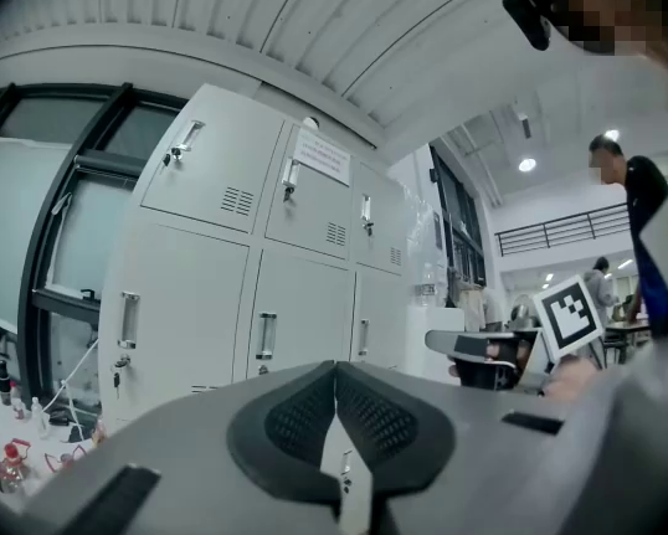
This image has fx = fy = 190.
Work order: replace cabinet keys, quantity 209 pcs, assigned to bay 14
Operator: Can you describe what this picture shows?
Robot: A wide-angle view over a gripper shows a bank of pale metal cabinets beside a dark-framed window, with people and tables in a large room to the right.
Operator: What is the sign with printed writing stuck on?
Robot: An upper locker door
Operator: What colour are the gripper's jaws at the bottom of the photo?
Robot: Black
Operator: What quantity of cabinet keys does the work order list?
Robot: 209 pcs
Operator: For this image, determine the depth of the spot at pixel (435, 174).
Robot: 219 cm or so.
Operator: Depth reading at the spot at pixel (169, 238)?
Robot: The camera is 31 cm from the spot at pixel (169, 238).
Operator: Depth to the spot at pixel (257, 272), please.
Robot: Approximately 42 cm.
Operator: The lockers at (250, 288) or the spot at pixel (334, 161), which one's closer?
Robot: The lockers at (250, 288) is in front.
